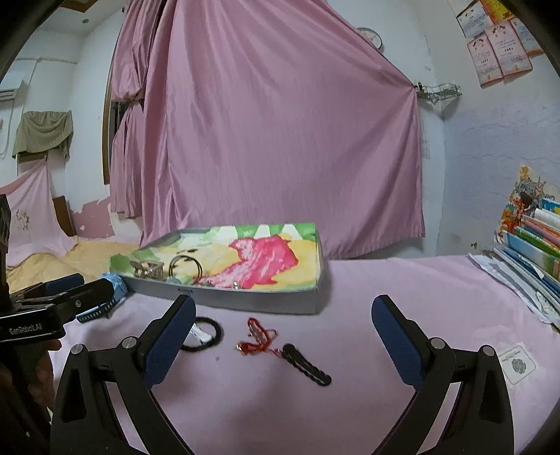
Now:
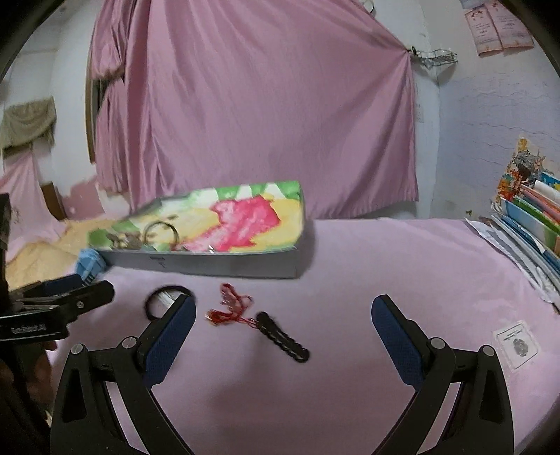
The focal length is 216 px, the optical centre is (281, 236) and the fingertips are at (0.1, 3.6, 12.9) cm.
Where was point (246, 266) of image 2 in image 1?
[270, 303]
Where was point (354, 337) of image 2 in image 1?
[370, 364]
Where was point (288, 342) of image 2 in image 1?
[311, 369]
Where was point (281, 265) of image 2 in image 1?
[302, 303]
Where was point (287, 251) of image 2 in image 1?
[309, 290]
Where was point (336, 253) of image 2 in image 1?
[351, 292]
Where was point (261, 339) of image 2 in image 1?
[286, 367]
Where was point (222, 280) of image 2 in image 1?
[248, 315]
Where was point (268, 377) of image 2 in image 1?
[294, 398]
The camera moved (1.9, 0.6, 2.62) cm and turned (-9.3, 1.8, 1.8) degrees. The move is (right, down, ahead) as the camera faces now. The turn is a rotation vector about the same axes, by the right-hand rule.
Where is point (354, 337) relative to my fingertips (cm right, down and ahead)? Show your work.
Match in image 1: (370, 364)
Lens distortion: too large to triangulate
Depth by eye ≈ 15.4 cm
Right of the camera ≈ 5.9 cm
Down from the camera ≈ 8.2 cm
Offset = (right, down, depth) - fingertips = (5.9, 8.2, 15.4) - (0.1, 3.6, 12.9) = (5.8, 4.6, 2.5) cm
Between the fingers? no
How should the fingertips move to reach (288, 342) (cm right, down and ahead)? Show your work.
Match in image 1: (311, 369)
Lens distortion: too large to triangulate
Depth by eye ≈ 15.4 cm
Right of the camera ≈ 0.6 cm
Down from the camera ≈ 8.3 cm
Offset = (right, down, depth) - fingertips = (0.6, 8.3, 15.4) - (0.1, 3.6, 12.9) = (0.5, 4.7, 2.5) cm
Between the fingers? no
